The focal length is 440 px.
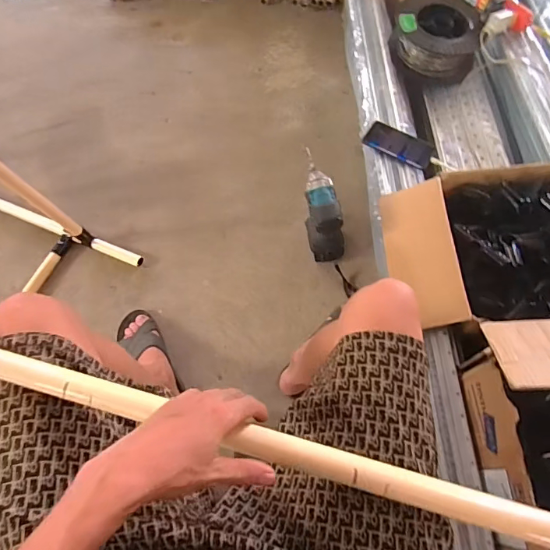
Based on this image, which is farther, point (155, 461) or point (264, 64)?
point (264, 64)

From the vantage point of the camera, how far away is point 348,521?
43.6cm

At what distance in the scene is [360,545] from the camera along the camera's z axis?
0.428 m

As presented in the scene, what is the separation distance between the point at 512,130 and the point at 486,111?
0.267 ft

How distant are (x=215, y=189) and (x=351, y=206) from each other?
370 mm

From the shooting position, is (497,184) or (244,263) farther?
(244,263)

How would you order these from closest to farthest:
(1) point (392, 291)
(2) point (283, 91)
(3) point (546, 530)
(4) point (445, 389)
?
(3) point (546, 530) < (1) point (392, 291) < (4) point (445, 389) < (2) point (283, 91)

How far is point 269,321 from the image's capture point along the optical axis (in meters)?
1.054

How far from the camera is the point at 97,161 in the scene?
4.229 ft

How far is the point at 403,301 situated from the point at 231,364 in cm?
57.1

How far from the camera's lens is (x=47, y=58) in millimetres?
1498

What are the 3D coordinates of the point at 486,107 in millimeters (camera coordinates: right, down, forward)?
(548, -432, 1064)

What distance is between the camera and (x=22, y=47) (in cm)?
152.5

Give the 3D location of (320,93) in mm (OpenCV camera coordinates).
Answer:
(139, -554, 1278)

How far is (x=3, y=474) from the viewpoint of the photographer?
1.528 ft

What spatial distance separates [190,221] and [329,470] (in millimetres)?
849

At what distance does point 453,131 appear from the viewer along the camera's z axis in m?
1.051

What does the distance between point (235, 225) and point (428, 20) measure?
717 millimetres

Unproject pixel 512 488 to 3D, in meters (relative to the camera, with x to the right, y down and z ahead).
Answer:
(0.351, 0.312, 0.664)

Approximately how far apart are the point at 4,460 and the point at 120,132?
1.076 m

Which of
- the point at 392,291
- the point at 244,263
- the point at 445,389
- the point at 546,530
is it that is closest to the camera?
the point at 546,530

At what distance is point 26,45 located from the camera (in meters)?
1.526

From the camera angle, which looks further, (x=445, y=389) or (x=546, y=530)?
(x=445, y=389)
